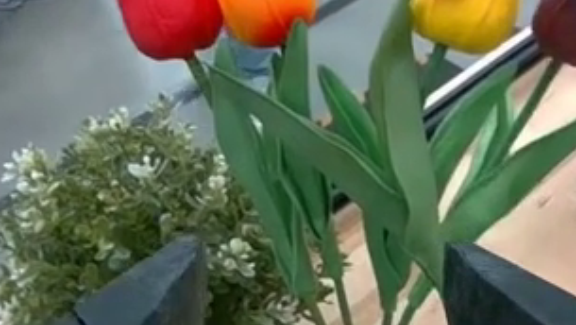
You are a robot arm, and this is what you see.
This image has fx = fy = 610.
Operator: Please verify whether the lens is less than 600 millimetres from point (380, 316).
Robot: Yes.
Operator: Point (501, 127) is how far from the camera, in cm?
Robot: 25.7
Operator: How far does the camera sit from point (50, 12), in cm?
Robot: 260.9
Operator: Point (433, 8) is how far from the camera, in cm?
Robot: 19.3
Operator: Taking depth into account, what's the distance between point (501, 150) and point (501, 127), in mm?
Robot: 14
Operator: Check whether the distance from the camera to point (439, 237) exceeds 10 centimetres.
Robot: Yes.
